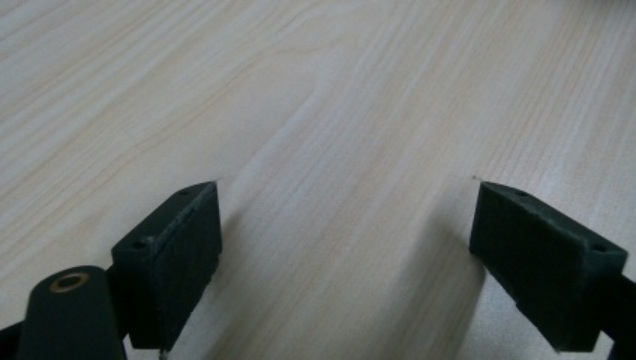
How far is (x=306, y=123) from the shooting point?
0.122 m

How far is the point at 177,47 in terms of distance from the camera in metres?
0.137

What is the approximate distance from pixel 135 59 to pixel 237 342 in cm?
11.8

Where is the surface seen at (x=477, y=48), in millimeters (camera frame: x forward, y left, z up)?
(137, -68, 56)

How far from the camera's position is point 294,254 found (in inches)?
4.03

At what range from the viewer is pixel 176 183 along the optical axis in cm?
11.2

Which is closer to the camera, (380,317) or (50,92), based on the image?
(380,317)

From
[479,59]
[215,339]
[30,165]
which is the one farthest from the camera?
[479,59]

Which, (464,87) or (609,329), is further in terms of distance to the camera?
(464,87)

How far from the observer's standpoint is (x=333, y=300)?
97mm

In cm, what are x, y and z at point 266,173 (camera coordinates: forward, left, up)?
(11.3, 1.8, 0.2)

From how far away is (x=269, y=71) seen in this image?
131 millimetres

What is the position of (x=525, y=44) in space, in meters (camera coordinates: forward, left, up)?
(0.138, -0.089, 0.058)

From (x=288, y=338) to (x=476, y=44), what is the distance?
136 mm

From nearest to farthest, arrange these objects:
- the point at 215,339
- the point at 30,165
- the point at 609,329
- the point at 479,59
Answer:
1. the point at 609,329
2. the point at 215,339
3. the point at 30,165
4. the point at 479,59

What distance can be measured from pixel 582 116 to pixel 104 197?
177mm

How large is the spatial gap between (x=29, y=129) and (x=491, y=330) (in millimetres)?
172

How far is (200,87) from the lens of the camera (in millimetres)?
128

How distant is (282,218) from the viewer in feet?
0.351

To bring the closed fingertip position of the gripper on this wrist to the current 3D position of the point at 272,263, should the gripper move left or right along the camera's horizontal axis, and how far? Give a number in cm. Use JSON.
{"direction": "left", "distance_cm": 2.4}

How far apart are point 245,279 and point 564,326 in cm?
7.9

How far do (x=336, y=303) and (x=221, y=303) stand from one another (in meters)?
0.034

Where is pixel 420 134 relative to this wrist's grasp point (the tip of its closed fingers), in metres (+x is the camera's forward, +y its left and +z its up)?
(0.006, -0.028, 0.024)

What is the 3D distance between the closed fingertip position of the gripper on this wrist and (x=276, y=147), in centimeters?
3.1

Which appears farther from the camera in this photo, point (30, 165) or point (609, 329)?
point (30, 165)

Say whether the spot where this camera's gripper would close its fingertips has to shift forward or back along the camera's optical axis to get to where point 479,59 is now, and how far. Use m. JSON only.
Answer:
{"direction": "forward", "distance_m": 0.021}

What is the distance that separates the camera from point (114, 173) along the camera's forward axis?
0.113 m
